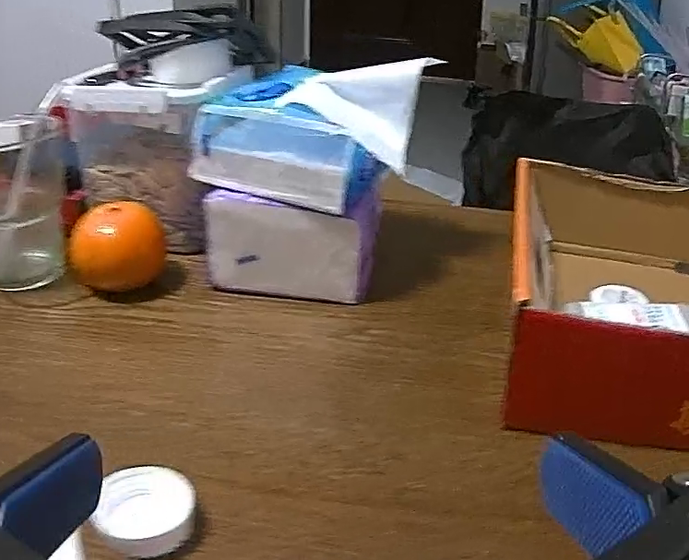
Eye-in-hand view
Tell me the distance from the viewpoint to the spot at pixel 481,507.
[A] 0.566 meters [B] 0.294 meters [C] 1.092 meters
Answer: [B]
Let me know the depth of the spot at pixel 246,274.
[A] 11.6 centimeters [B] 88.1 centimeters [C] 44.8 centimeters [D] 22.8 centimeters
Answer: [C]
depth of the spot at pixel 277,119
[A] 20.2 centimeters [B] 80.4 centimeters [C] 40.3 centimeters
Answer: [C]
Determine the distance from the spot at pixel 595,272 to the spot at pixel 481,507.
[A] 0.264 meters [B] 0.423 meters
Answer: [A]
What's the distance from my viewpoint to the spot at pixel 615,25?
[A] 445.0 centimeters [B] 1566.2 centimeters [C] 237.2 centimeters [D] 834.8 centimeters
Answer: [C]
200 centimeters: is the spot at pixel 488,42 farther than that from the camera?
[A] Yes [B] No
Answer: [A]
